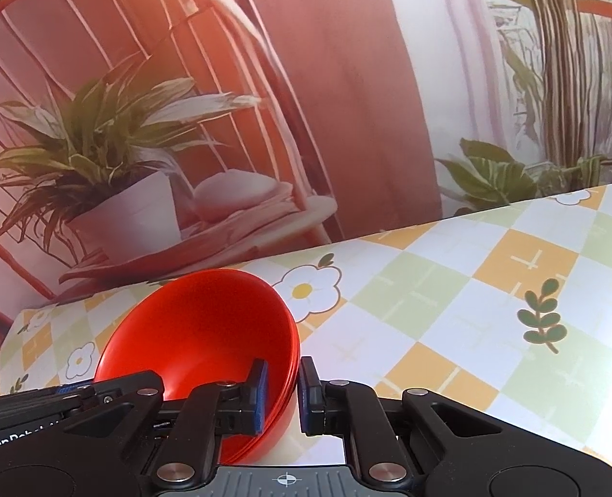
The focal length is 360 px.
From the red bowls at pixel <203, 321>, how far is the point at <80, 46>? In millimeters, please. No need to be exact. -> approx. 259 millimetres
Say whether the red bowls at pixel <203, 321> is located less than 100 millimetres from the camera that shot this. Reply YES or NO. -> NO
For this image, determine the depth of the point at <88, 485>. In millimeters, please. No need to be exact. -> approx. 42 millimetres
